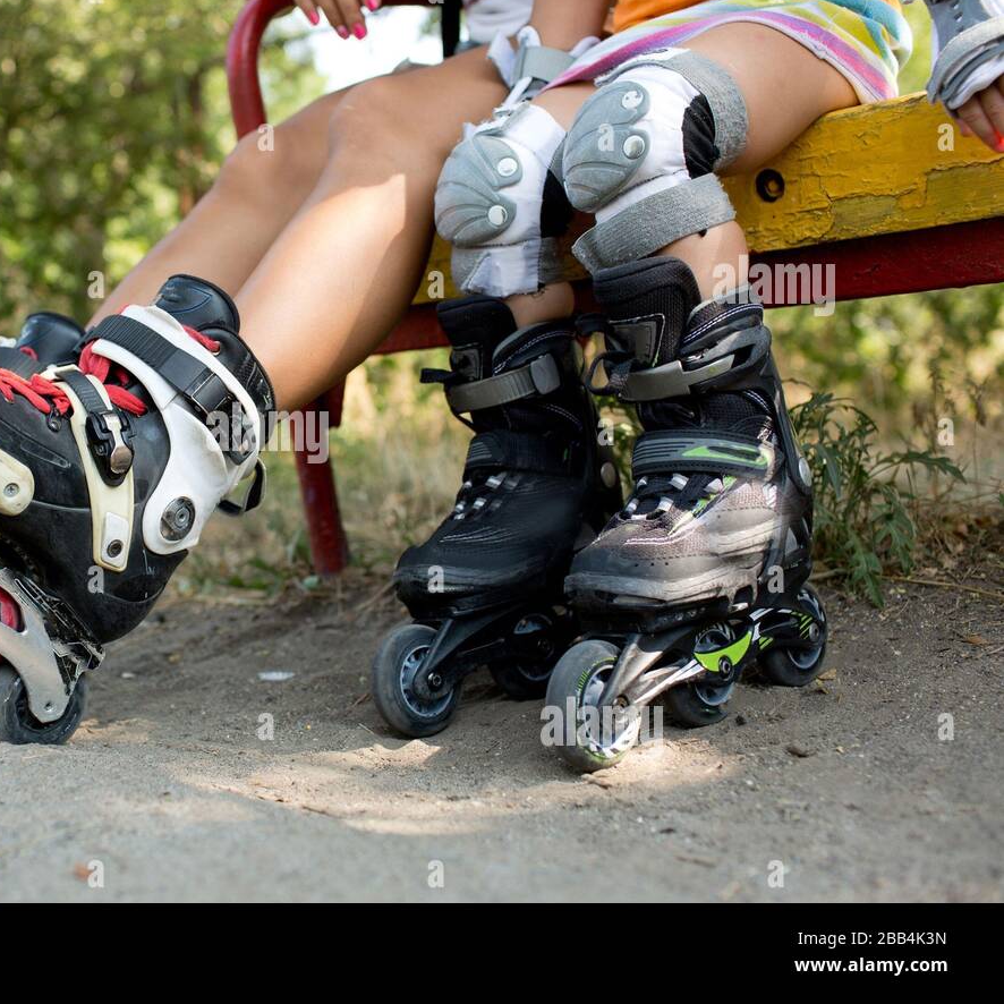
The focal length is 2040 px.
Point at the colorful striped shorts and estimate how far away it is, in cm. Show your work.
Pixel: (793, 16)
Opposite edges: (552, 84), (909, 31)
Apparent span = sqrt((909 - 552)^2 + (84 - 31)^2) = 361 px
Actual span ≈ 26.1 cm
Depth = focal length * actual span / apparent span = 2040 * 26.1 / 361 = 147.5 cm
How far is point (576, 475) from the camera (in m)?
1.52
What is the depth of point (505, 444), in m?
1.51
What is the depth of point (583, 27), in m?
1.60
